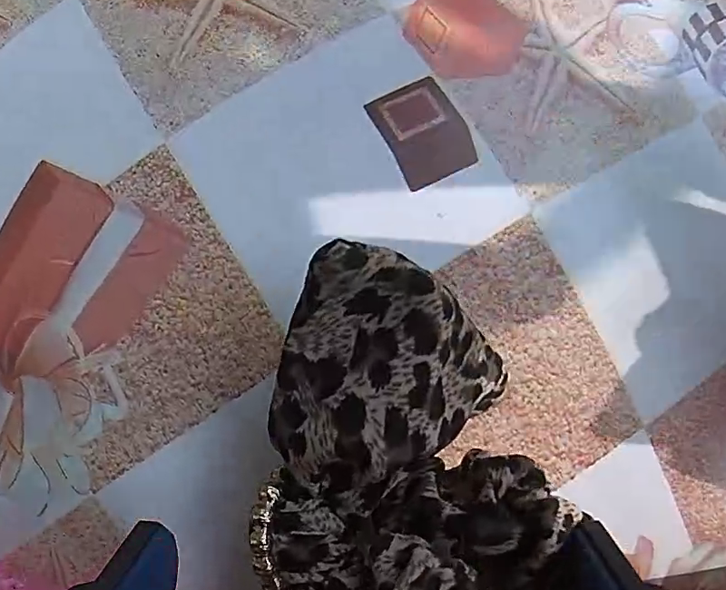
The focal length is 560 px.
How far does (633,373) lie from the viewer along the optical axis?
0.132 metres

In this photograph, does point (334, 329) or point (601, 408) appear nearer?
point (334, 329)

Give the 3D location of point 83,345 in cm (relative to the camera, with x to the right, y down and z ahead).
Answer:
(-7.0, 1.1, 12.7)

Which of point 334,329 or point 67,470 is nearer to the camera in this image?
point 334,329

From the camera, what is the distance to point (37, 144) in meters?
0.129

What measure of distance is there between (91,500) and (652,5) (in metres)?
0.212

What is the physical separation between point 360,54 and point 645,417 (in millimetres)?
119

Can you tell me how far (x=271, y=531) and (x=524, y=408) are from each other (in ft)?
0.222

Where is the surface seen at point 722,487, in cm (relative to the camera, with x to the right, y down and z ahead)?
(10.7, 5.3, 13.2)

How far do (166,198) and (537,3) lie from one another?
4.38 inches

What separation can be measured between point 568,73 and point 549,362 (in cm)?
7.7

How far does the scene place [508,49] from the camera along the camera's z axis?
0.134m

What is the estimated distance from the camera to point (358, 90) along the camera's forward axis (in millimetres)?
132

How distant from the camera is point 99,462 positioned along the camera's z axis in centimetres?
12.6

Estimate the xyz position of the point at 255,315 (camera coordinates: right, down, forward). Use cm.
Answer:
(-2.5, 0.5, 12.9)

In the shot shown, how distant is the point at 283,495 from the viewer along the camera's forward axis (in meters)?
0.104

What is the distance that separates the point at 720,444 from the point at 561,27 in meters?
0.125

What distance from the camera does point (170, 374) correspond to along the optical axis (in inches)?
5.03

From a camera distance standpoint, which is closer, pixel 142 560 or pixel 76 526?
pixel 142 560

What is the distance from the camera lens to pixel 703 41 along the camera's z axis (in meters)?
0.136

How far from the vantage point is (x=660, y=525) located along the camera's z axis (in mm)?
131
